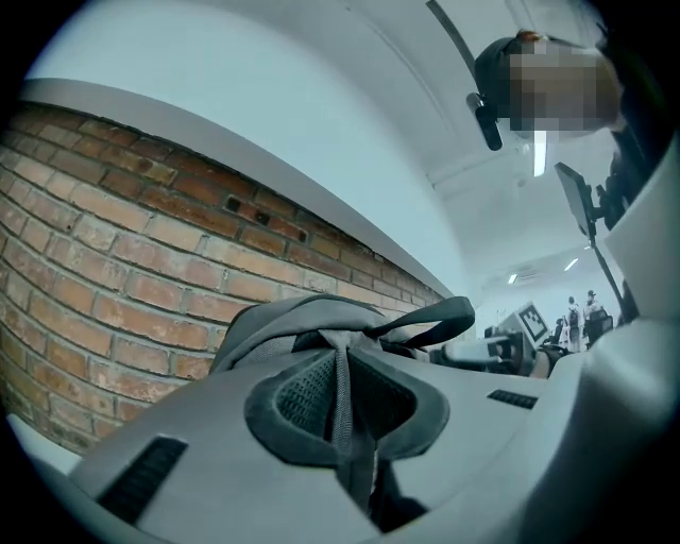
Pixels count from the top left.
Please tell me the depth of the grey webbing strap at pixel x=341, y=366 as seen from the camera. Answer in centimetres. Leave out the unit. 10.2
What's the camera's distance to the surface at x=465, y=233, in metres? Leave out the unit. 2.683
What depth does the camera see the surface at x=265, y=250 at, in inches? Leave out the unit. 14.0
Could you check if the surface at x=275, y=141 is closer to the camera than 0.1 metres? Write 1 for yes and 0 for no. 0
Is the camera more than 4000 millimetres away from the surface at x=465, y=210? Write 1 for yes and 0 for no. 0
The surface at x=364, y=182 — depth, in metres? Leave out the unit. 0.488
